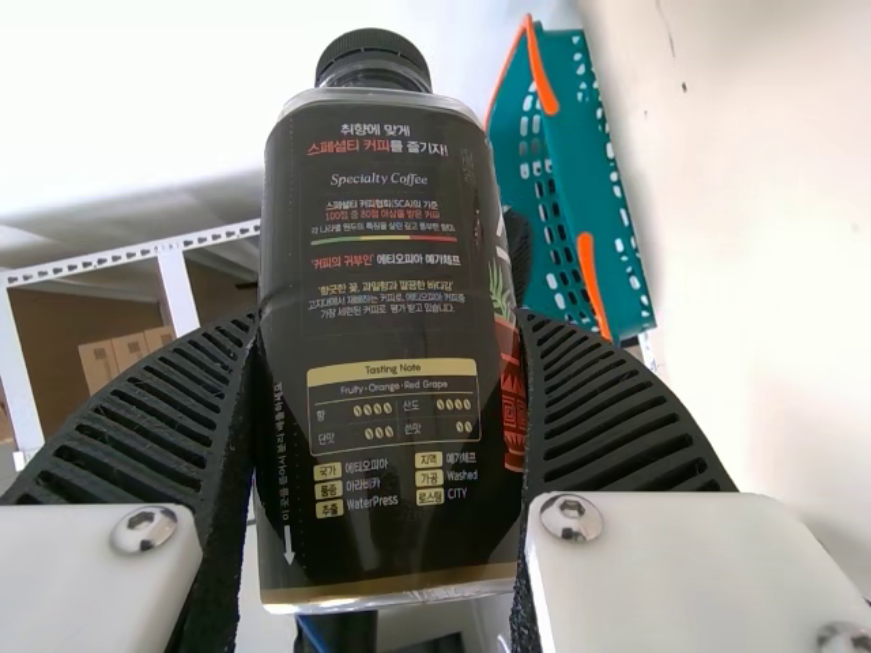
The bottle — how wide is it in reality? 1.9 in
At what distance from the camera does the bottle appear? 3.8 in
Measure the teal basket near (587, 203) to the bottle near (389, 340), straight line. 18.9 in
